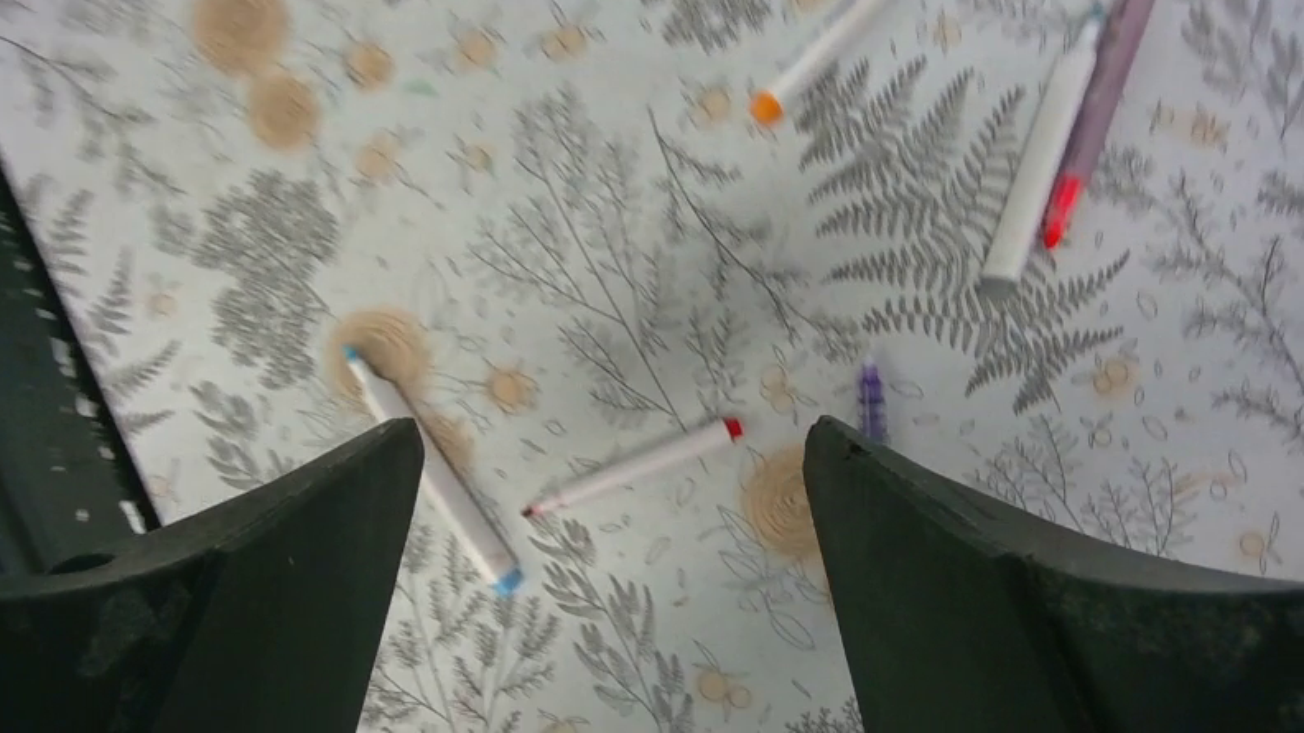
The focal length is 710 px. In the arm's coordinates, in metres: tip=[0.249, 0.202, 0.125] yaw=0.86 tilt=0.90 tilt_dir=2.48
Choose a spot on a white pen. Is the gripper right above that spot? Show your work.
White pen: pixel (1039, 163)
Spot straight below the gripper: (633, 401)
Offset right in the picture: about 0.146 m
Offset up in the picture: about 0.085 m
Picture right, in the arm's axes = (cos(yaw), sin(yaw)) = (cos(0.86), sin(0.86)) = (0.652, 0.758)
Picture up, in the arm's axes = (-sin(yaw), cos(yaw)) = (-0.758, 0.652)
Move = offset right * picture right + offset up * picture up = 0.146 * (0.652, 0.758) + 0.085 * (-0.758, 0.652) = (0.031, 0.166) m
New position = tip + move = (0.249, 0.202) + (0.031, 0.166) = (0.280, 0.368) m
Length of the move = sqrt(0.031^2 + 0.166^2) = 0.169 m
Lined up (within 0.02 m)? 0.169 >= 0.02, so no
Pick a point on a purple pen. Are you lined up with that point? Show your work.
Purple pen: pixel (1127, 20)
Spot straight below the gripper: (633, 401)
Offset right in the picture: about 0.177 m
Offset up in the picture: about 0.136 m
Picture right, in the arm's axes = (cos(yaw), sin(yaw)) = (cos(0.86), sin(0.86)) = (0.652, 0.758)
Picture up, in the arm's axes = (-sin(yaw), cos(yaw)) = (-0.758, 0.652)
Move = offset right * picture right + offset up * picture up = 0.177 * (0.652, 0.758) + 0.136 * (-0.758, 0.652) = (0.012, 0.223) m
New position = tip + move = (0.249, 0.202) + (0.012, 0.223) = (0.261, 0.425) m
Length of the move = sqrt(0.012^2 + 0.223^2) = 0.223 m
Lined up (within 0.02 m)? 0.223 >= 0.02, so no
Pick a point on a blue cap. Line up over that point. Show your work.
Blue cap: pixel (511, 580)
Spot straight below the gripper: (633, 401)
Offset right in the picture: about -0.046 m
Offset up in the picture: about -0.066 m
Picture right, in the arm's axes = (cos(yaw), sin(yaw)) = (cos(0.86), sin(0.86)) = (0.652, 0.758)
Picture up, in the arm's axes = (-sin(yaw), cos(yaw)) = (-0.758, 0.652)
Move = offset right * picture right + offset up * picture up = -0.046 * (0.652, 0.758) + (-0.066) * (-0.758, 0.652) = (0.020, -0.078) m
New position = tip + move = (0.249, 0.202) + (0.020, -0.078) = (0.269, 0.124) m
Length of the move = sqrt(0.020^2 + (-0.078)^2) = 0.081 m
Lined up before the move (within 0.02 m)? 0.081 >= 0.02, so no
